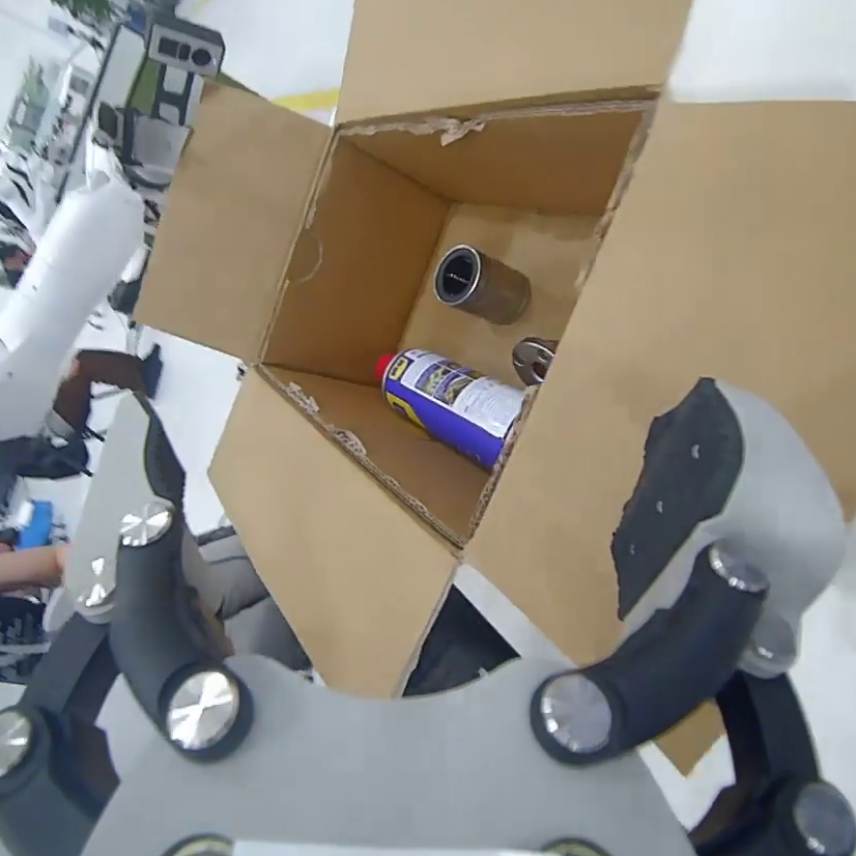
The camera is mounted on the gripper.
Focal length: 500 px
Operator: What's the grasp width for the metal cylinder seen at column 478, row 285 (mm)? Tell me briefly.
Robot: 48 mm or so.
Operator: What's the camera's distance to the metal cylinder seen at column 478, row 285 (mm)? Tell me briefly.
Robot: 398 mm or so.
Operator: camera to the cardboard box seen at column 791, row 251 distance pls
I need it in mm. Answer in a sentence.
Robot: That's 166 mm.
